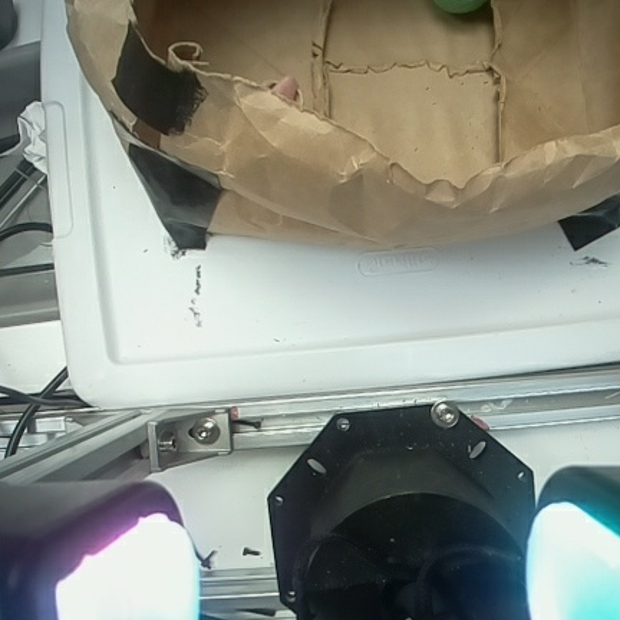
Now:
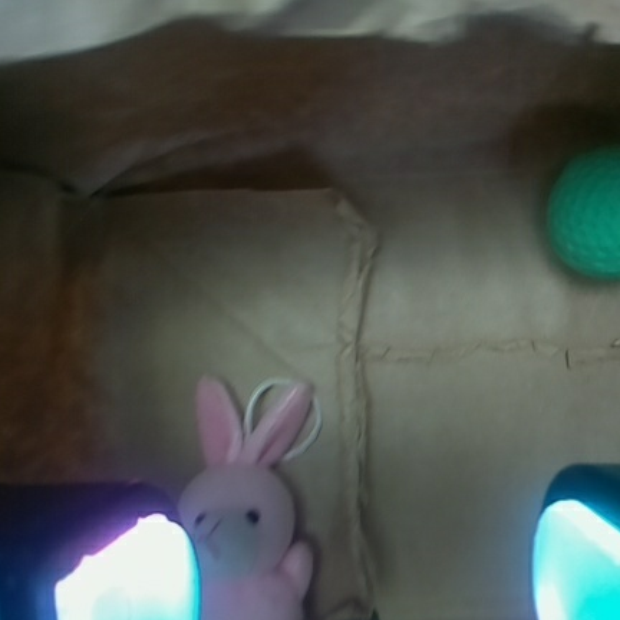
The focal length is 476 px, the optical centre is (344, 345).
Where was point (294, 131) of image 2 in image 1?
out of view
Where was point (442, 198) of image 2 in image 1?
out of view
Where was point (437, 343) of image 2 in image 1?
[371, 62]
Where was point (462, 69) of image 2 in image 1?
out of view
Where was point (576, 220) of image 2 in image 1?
out of view
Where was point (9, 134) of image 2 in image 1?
out of view
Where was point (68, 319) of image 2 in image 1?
[151, 45]
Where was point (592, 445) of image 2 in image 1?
[465, 122]
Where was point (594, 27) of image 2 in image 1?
out of view
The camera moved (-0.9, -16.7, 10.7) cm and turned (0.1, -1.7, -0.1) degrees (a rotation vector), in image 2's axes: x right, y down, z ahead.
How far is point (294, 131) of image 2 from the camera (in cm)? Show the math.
In image 1: out of view, so can't triangulate
Estimated depth ~ 15.4 cm
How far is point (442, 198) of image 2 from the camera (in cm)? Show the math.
In image 1: out of view, so can't triangulate
Estimated depth ~ 16.4 cm
